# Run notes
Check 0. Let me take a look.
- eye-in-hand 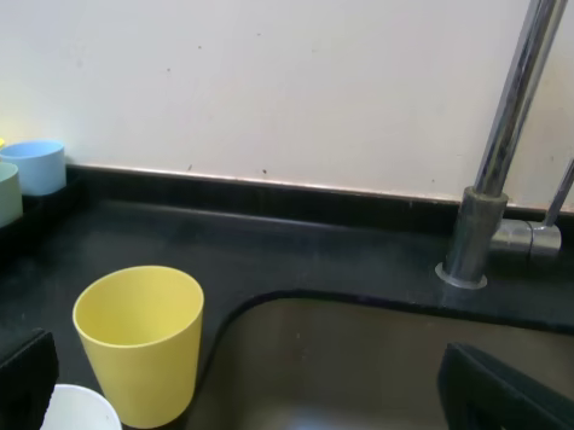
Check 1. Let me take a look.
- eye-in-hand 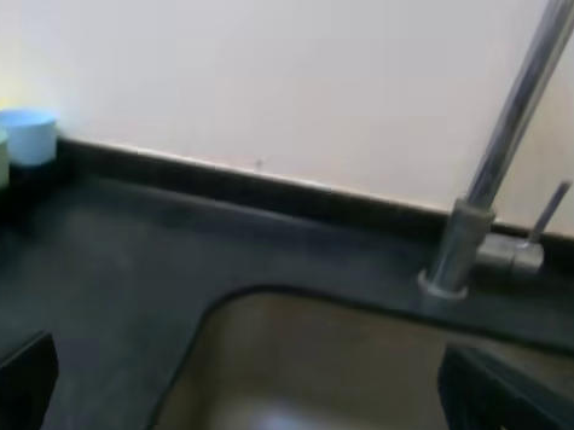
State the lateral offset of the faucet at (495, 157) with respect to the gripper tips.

Just about 20 centimeters to the right.

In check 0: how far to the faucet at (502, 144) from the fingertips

About 33 centimeters from the faucet at (502, 144).

